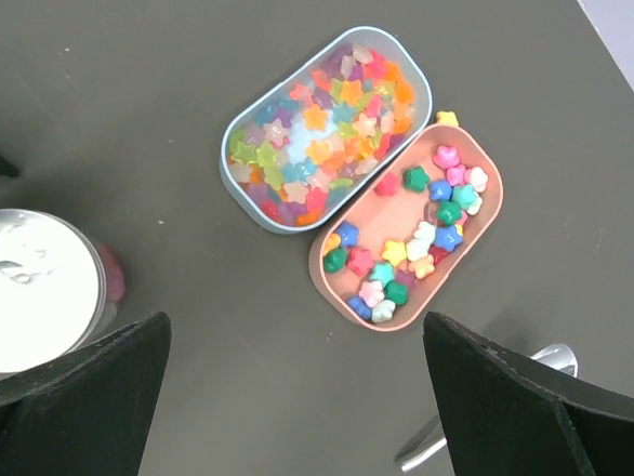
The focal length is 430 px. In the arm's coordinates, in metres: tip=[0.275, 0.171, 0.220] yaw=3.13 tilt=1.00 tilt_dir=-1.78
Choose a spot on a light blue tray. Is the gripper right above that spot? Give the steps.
Light blue tray: pixel (368, 37)
Going straight down, the gripper lands at: (224, 310)
Error right in the picture ≈ 0.108 m
Error up in the picture ≈ 0.231 m
Picture right, in the arm's axes = (cos(yaw), sin(yaw)) = (cos(3.13), sin(3.13)) = (-1.000, 0.012)
Picture up, in the arm's axes = (-sin(yaw), cos(yaw)) = (-0.012, -1.000)
Move = error right * picture right + error up * picture up = 0.108 * (-1.000, 0.012) + 0.231 * (-0.012, -1.000) = (-0.111, -0.230) m
New position = tip + move = (0.275, 0.171) + (-0.111, -0.230) = (0.164, -0.059) m
Distance to move = sqrt((-0.111)^2 + (-0.230)^2) = 0.255 m
Lined up (within 0.02 m)? 0.255 >= 0.02, so no
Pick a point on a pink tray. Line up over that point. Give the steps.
Pink tray: pixel (383, 219)
Going straight down, the gripper lands at: (224, 310)
Error right in the picture ≈ 0.138 m
Error up in the picture ≈ 0.083 m
Picture right, in the arm's axes = (cos(yaw), sin(yaw)) = (cos(3.13), sin(3.13)) = (-1.000, 0.012)
Picture up, in the arm's axes = (-sin(yaw), cos(yaw)) = (-0.012, -1.000)
Move = error right * picture right + error up * picture up = 0.138 * (-1.000, 0.012) + 0.083 * (-0.012, -1.000) = (-0.139, -0.081) m
New position = tip + move = (0.275, 0.171) + (-0.139, -0.081) = (0.136, 0.090) m
Distance to move = sqrt((-0.139)^2 + (-0.081)^2) = 0.161 m
Lined up before moving (within 0.02 m)? 0.161 >= 0.02, so no
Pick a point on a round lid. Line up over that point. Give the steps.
Round lid: pixel (31, 292)
Going straight down, the gripper lands at: (224, 310)
Error right in the picture ≈ -0.111 m
Error up in the picture ≈ 0.011 m
Picture right, in the arm's axes = (cos(yaw), sin(yaw)) = (cos(3.13), sin(3.13)) = (-1.000, 0.012)
Picture up, in the arm's axes = (-sin(yaw), cos(yaw)) = (-0.012, -1.000)
Move = error right * picture right + error up * picture up = -0.111 * (-1.000, 0.012) + 0.011 * (-0.012, -1.000) = (0.111, -0.012) m
New position = tip + move = (0.275, 0.171) + (0.111, -0.012) = (0.386, 0.159) m
Distance to move = sqrt(0.111^2 + (-0.012)^2) = 0.112 m
Lined up before moving (within 0.02 m)? 0.112 >= 0.02, so no
